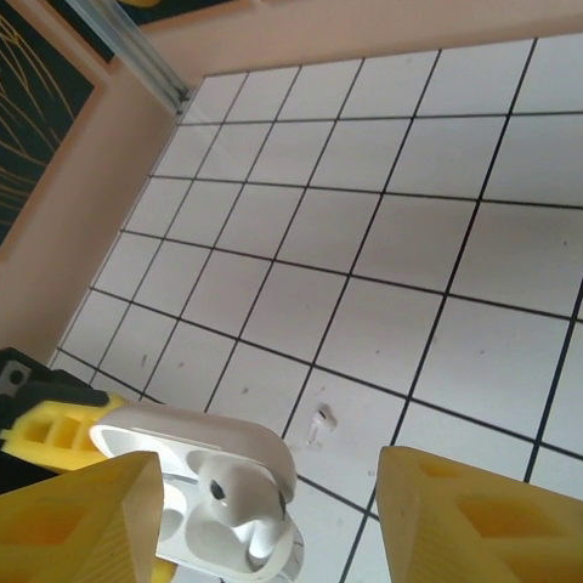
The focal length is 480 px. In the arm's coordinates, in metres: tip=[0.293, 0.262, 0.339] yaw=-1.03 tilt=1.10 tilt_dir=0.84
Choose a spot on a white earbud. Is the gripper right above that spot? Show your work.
White earbud: pixel (241, 494)
Spot straight below the gripper: (502, 554)
Gap right in the picture ≈ -0.017 m
Gap up in the picture ≈ 0.000 m
Picture right, in the arm's axes = (cos(yaw), sin(yaw)) = (cos(-1.03), sin(-1.03)) = (0.515, -0.857)
Picture up, in the arm's axes = (-sin(yaw), cos(yaw)) = (0.857, 0.515)
Move = gap right · picture right + gap up · picture up = -0.017 · (0.515, -0.857) + 0.000 · (0.857, 0.515) = (-0.009, 0.015) m
New position = tip + move = (0.293, 0.262) + (-0.009, 0.015) = (0.284, 0.277) m
Distance to move = √((-0.009)² + 0.015²) = 0.017 m
Lined up (within 0.02 m)? 0.017 < 0.02, so yes
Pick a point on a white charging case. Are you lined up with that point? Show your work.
White charging case: pixel (194, 541)
Spot straight below the gripper: (502, 554)
Gap right in the picture ≈ -0.036 m
Gap up in the picture ≈ -0.009 m (measured in the arm's xy plane; from this camera angle, the point appears above the landing spot)
Picture right, in the arm's axes = (cos(yaw), sin(yaw)) = (cos(-1.03), sin(-1.03)) = (0.515, -0.857)
Picture up, in the arm's axes = (-sin(yaw), cos(yaw)) = (0.857, 0.515)
Move = gap right · picture right + gap up · picture up = -0.036 · (0.515, -0.857) + (-0.009) · (0.857, 0.515) = (-0.026, 0.026) m
New position = tip + move = (0.293, 0.262) + (-0.026, 0.026) = (0.267, 0.288) m
Distance to move = √((-0.026)² + 0.026²) = 0.037 m
Lined up (within 0.02 m)? 0.037 ≥ 0.02, so no
